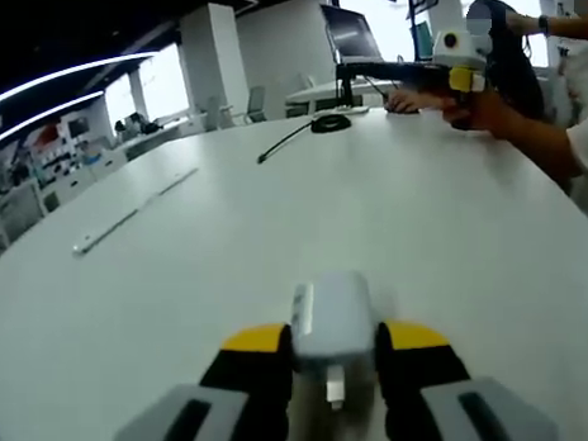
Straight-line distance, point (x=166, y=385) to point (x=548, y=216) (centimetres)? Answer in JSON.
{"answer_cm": 31.1}
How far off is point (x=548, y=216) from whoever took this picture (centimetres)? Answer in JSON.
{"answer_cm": 15.2}
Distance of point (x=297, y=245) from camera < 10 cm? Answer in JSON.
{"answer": false}
